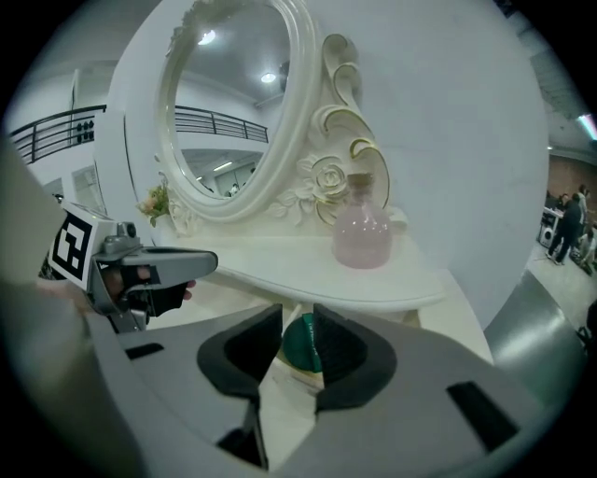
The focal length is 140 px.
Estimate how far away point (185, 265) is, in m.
0.12
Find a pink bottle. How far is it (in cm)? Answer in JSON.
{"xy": [363, 233], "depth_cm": 14.4}
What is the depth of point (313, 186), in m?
0.21
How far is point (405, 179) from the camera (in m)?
0.18
